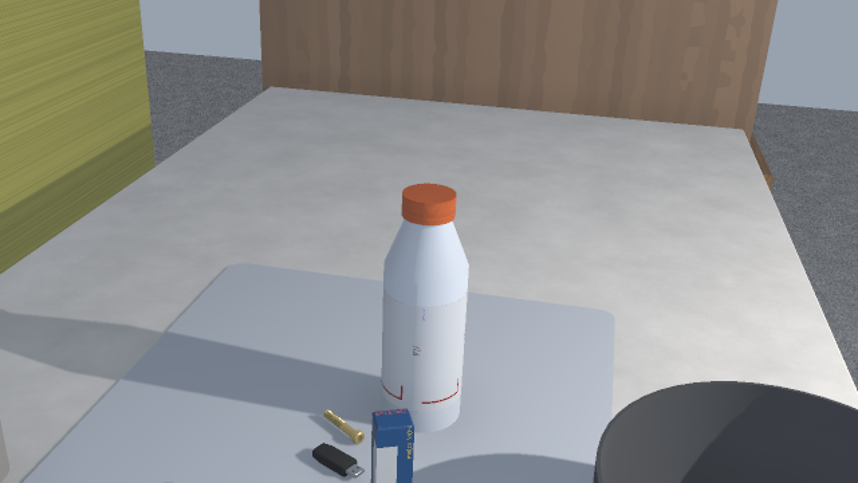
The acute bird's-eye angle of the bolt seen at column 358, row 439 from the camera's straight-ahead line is 44 degrees.
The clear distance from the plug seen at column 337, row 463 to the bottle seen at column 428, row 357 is 1.7 in.
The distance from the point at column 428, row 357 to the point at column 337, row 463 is 3.0 in.
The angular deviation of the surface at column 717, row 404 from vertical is 1 degree.
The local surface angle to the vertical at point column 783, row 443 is 5 degrees.
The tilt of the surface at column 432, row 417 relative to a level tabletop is 90 degrees.
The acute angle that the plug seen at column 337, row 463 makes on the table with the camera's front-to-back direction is 53 degrees.
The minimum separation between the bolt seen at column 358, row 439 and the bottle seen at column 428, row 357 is 0.9 in.
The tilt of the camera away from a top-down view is 65 degrees.
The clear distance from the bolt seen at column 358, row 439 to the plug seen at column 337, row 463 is 0.5 in.
